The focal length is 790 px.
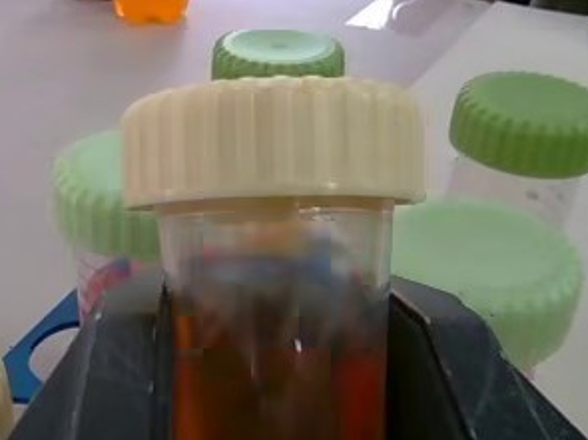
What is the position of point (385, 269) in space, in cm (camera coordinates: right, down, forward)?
(0.9, 0.5, 8.5)

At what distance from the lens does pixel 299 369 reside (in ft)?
0.26

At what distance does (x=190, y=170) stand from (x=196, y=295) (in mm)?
13

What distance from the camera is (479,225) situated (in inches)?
5.88

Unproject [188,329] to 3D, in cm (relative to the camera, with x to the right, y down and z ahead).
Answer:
(-1.1, 1.1, 8.1)

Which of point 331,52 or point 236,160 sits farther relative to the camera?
point 331,52

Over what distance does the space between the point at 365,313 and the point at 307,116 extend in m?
0.02

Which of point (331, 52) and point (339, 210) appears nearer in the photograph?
point (339, 210)

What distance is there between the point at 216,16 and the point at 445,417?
0.62 metres

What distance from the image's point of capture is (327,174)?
7.6 centimetres

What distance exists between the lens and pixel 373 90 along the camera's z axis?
0.260 ft

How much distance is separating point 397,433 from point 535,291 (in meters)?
0.06

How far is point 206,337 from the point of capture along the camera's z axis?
0.08m

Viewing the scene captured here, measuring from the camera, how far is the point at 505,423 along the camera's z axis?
68mm

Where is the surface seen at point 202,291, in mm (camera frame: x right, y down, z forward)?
(-9, 7, 80)

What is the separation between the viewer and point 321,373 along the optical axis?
79 millimetres

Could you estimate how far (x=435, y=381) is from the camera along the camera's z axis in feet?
0.24

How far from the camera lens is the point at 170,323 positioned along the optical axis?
0.08 meters

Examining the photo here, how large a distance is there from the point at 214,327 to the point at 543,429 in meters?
0.03
